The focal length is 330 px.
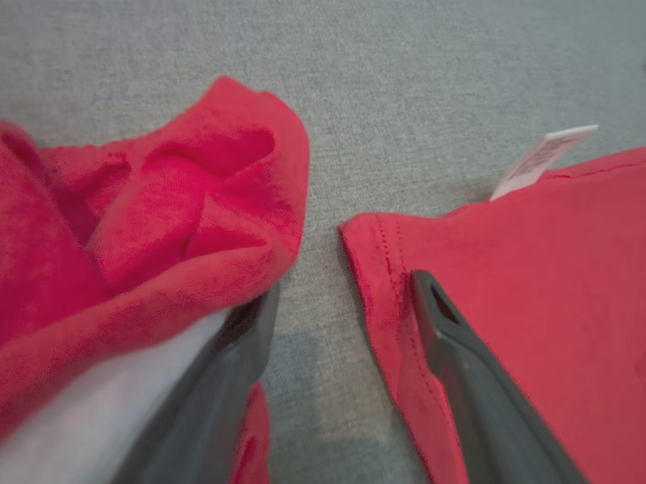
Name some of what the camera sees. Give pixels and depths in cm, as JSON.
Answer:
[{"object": "garment", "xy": [595, 281], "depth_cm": 12.2}]

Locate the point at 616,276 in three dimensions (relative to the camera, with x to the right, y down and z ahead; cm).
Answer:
(12.0, 1.5, 12.5)

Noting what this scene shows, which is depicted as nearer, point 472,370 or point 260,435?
point 472,370

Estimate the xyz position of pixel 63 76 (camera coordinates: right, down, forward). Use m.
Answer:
(-0.089, -0.057, 0.116)

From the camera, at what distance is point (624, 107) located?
0.569ft

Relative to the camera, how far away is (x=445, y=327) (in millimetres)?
77

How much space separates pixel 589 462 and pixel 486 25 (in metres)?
0.210

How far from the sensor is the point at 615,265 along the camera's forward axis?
0.126m

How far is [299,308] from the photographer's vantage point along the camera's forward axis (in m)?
0.101

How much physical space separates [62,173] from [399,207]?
0.101m

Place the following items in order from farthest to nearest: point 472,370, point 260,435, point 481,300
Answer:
1. point 481,300
2. point 260,435
3. point 472,370

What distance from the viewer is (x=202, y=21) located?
13.7cm

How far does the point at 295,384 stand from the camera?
3.71 inches

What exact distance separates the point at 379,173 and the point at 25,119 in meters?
0.118

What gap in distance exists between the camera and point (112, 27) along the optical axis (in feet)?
0.421

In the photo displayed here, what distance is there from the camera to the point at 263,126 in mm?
75

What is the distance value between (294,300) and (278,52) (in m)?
0.104
